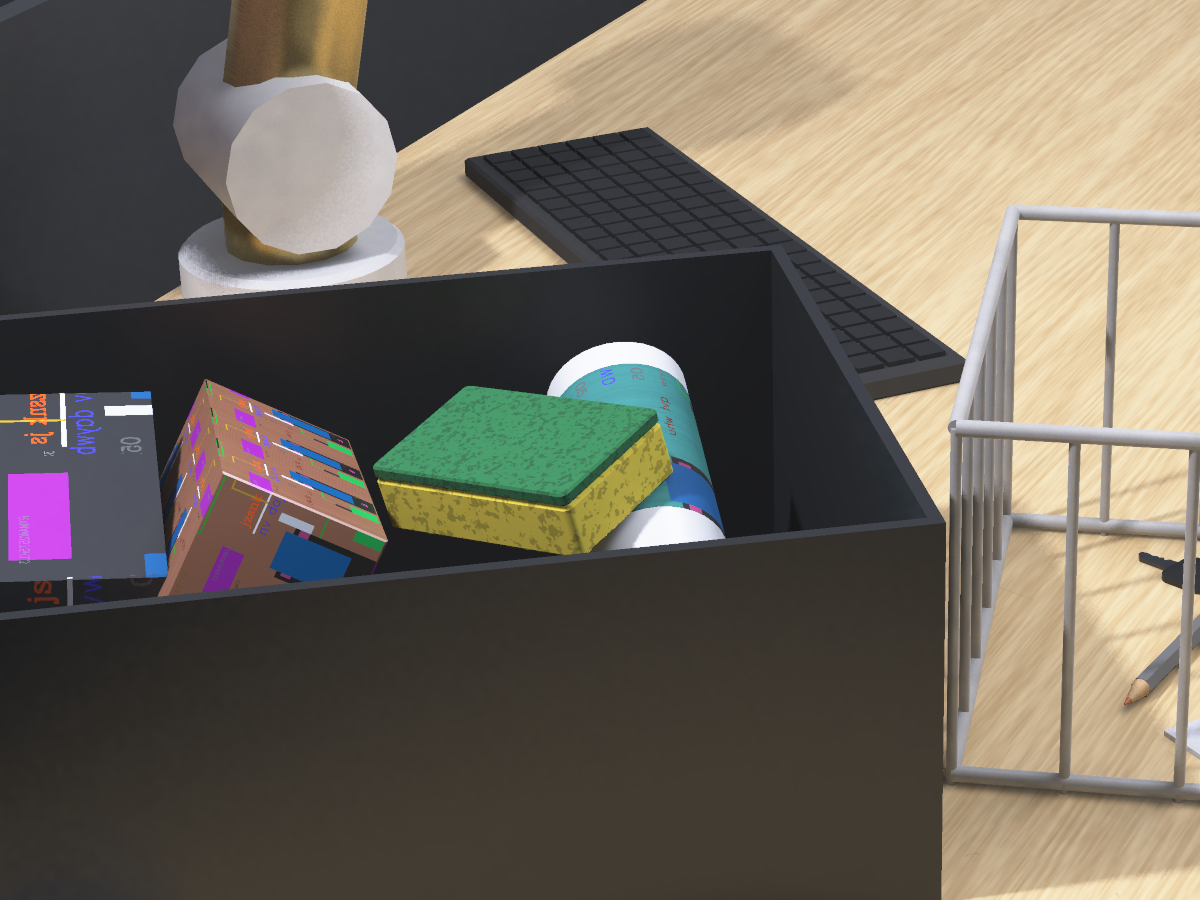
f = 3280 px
Q1. How far would I have to move to get from point column 113, row 523 to the box at column 262, row 500 in a straight line? (in centimetres)
A1. 9 cm

Q2. I'd like to know the distance between the sponge at column 524, row 470 and point column 531, row 775. (in centimetres)
A2. It's about 15 cm.

Q3. Can you tell how far the box at column 262, row 500 is from the camera? (in centimetres)
A3. Approximately 126 cm.

Q4. Find the distance between the sponge at column 524, row 470 and the camera. (in centimetres)
A4. Roughly 136 cm.

Q5. What is the Euclidean distance between point column 746, row 425 and point column 114, row 852? (in centimetres)
A5. Best guess: 43 cm.

Q6. Tell me if point column 746, row 425 is beyond 100 cm from the camera. Reply YES or NO.
A6. YES

